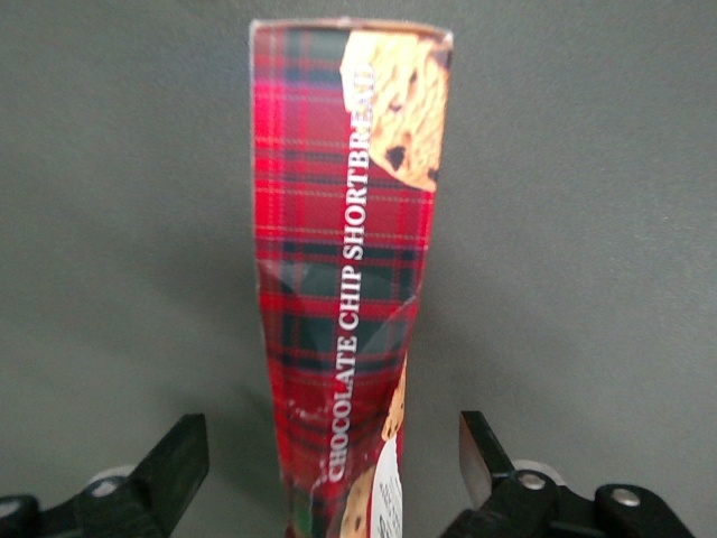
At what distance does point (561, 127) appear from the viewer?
6.66 inches

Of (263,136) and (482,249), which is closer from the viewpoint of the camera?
(263,136)

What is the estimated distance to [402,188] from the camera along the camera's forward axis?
0.095 metres

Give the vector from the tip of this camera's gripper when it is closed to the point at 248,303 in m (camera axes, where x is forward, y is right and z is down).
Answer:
(0.027, -0.038, -0.040)

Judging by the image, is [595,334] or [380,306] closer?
[380,306]

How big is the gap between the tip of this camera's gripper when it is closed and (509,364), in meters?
0.087

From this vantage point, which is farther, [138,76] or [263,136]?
[138,76]

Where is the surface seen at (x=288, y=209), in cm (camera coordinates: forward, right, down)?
(9.5, -1.6, -1.4)

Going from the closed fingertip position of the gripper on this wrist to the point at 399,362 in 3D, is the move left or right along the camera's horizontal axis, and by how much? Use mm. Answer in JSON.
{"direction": "right", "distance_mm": 22}

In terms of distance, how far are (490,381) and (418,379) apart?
33 millimetres

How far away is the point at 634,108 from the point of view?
16.7cm

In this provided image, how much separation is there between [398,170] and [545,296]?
0.402ft

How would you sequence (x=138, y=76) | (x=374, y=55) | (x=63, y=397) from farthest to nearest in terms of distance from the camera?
(x=63, y=397), (x=138, y=76), (x=374, y=55)

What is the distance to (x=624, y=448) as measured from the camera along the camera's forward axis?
0.687 ft

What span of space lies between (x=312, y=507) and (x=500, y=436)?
12.0 centimetres

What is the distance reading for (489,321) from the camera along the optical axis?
191mm

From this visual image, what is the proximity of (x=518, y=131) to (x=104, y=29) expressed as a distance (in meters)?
0.161

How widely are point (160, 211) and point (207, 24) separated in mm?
74

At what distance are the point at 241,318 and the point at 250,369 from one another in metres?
0.025

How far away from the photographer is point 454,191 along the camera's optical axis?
0.578ft

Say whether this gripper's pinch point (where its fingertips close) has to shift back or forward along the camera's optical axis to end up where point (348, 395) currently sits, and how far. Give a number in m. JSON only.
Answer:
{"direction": "back", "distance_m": 0.057}

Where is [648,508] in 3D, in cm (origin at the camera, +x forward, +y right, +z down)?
(9.1, 6.1, 4.9)

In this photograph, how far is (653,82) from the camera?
6.49 inches

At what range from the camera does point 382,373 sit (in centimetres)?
10.8

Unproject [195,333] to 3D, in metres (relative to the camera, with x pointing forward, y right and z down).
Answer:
(0.194, -0.074, 0.026)

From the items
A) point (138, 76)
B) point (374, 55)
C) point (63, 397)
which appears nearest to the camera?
point (374, 55)

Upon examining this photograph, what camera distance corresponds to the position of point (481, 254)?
18.3 centimetres
